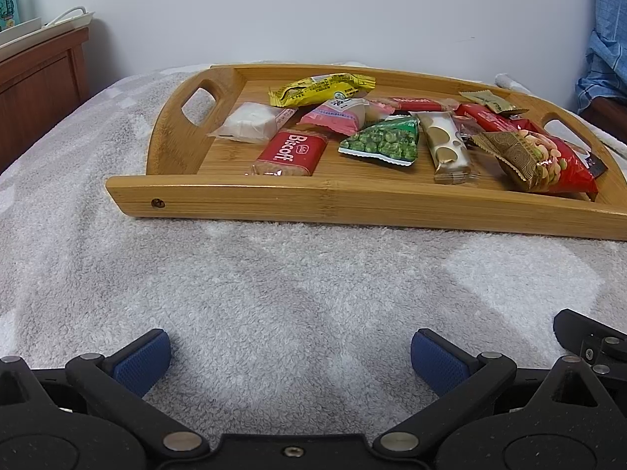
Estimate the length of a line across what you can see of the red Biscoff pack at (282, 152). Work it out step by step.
Physical size: about 3.9 cm
Edge pixels: (261, 152), (322, 154)
Size in the image = sqrt((322 - 261)^2 + (154 - 152)^2) = 61 px
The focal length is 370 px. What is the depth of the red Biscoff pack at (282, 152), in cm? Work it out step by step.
Distance = focal length * physical size / size in the image = 370 * 3.9 / 61 = 23.7 cm
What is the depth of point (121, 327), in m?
0.156
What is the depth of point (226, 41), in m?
0.577
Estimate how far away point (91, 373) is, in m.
0.077
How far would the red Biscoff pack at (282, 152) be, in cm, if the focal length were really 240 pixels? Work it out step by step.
Distance = focal length * physical size / size in the image = 240 * 3.9 / 61 = 15.3 cm
